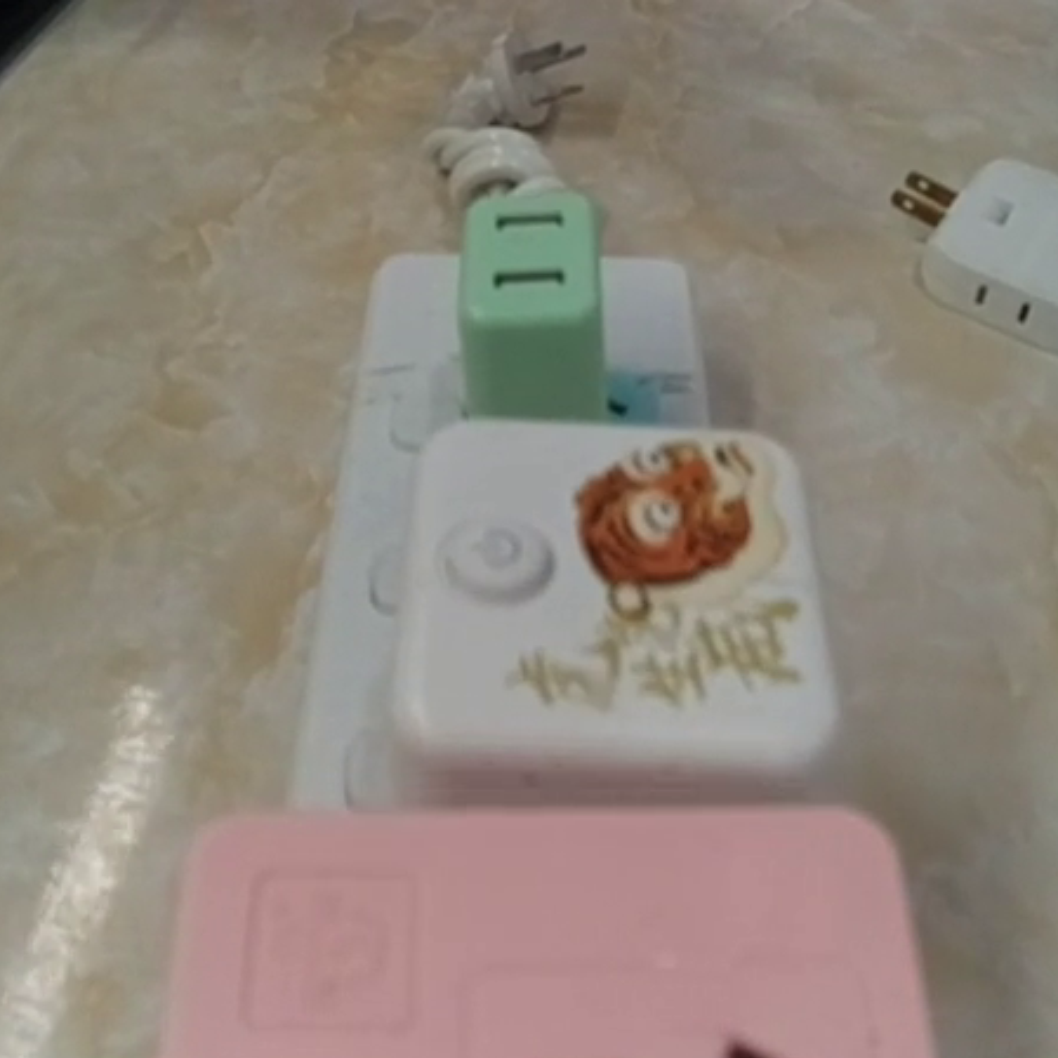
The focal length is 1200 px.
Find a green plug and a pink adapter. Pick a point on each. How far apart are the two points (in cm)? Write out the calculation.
Green plug: at (529, 276), depth ~ 21.4 cm
Pink adapter: at (675, 967), depth ~ 9.0 cm
Offset across the image ~ 8.4 cm
Depth offset = 21.4 - 9.0 = 12.4 cm
Straight-line distance = sqrt(offset across the image**2 + depth offset**2) = sqrt(8.4**2 + 12.4**2) = 15.0 cm
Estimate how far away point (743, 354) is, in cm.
31.1
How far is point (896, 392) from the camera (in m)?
0.303
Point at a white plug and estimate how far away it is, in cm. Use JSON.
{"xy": [1030, 253], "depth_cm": 31.7}
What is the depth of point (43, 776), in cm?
23.3
